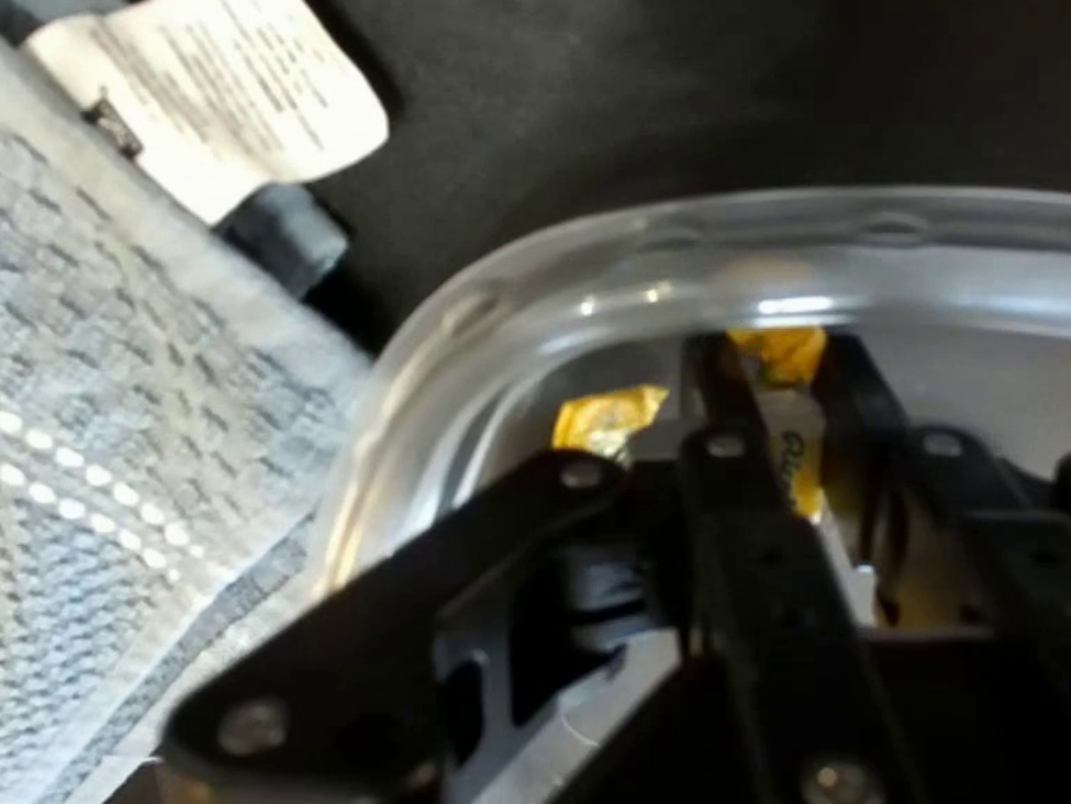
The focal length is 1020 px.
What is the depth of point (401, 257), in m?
0.169
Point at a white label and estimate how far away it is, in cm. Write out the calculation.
Location: (210, 74)
Edges: (126, 152), (310, 8)
Span in the image = √((310 − 126)² + (152 − 8)²) = 234 px
True span ≈ 3.2 cm
Distance = focal length × true span / span in the image = 1020 × 3.2 / 234 = 13.9 cm
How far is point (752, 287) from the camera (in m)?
0.156
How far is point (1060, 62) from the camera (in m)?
0.154
